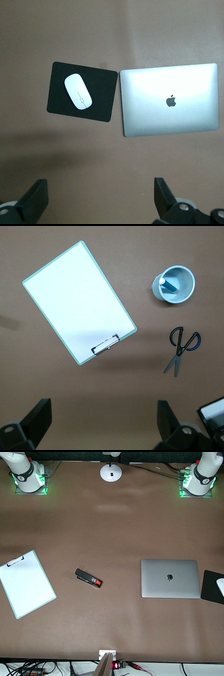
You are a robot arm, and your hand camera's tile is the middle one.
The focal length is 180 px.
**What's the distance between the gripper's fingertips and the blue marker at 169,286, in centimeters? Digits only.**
38.7

